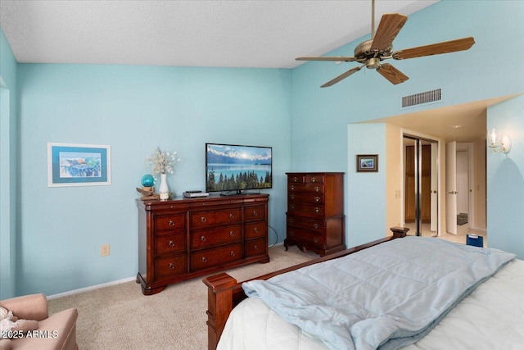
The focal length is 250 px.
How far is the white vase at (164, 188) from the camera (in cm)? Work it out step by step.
Edges: (162, 173), (164, 200)
True size ≈ 33.6 cm
Apparent size = sqrt((164 - 162)^2 + (200 - 173)^2) = 27 px
Distance from the camera = focal length * true size / apparent size = 250 * 33.6 / 27 = 311.1 cm
